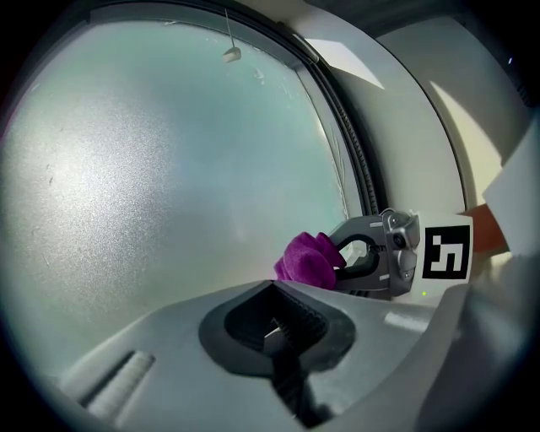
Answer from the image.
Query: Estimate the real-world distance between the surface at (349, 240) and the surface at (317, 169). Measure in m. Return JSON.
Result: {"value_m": 0.197}
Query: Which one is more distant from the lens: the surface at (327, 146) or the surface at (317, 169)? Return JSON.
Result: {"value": "surface at (327, 146)"}
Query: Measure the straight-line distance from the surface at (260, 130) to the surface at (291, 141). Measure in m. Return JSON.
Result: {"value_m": 0.075}
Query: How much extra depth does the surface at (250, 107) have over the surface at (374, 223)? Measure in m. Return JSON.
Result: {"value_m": 0.046}
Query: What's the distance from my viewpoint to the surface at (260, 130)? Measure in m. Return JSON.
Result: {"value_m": 0.193}
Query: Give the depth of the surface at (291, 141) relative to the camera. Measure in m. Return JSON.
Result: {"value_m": 0.238}
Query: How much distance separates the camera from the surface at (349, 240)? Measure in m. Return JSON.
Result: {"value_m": 0.155}
